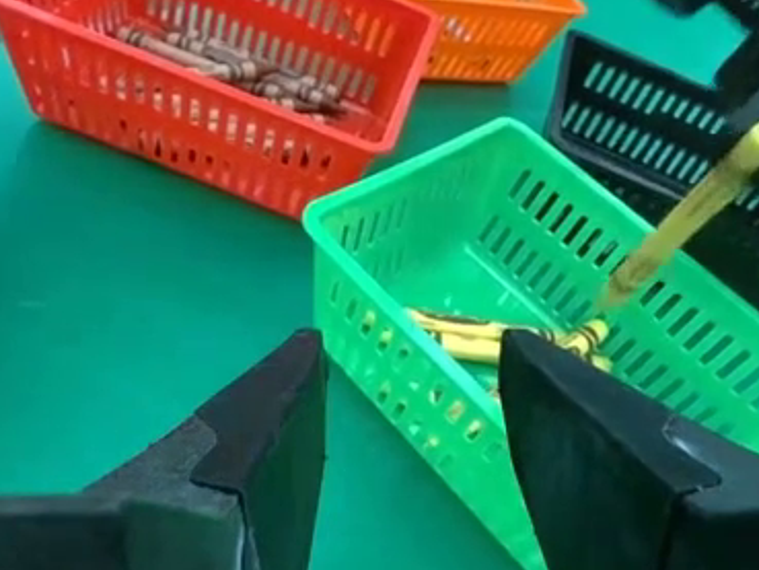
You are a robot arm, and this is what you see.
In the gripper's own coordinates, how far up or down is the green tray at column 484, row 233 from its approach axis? Go 37 millimetres down.
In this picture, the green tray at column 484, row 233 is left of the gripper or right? Right, as far as I can tell.
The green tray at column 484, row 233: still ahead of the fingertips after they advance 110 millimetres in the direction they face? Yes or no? yes
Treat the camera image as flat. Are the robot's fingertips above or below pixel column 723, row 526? In the camera image, the robot's fingertips are above pixel column 723, row 526.
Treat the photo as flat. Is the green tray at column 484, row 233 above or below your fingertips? In the photo, the green tray at column 484, row 233 is above the fingertips.
